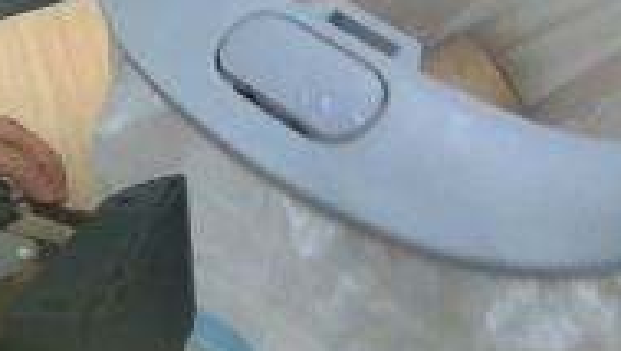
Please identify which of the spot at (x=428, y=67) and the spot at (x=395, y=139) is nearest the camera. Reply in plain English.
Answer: Of the spot at (x=428, y=67) and the spot at (x=395, y=139), the camera is closer to the spot at (x=395, y=139).
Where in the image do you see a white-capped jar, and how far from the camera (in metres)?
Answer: I can't spot any white-capped jar.
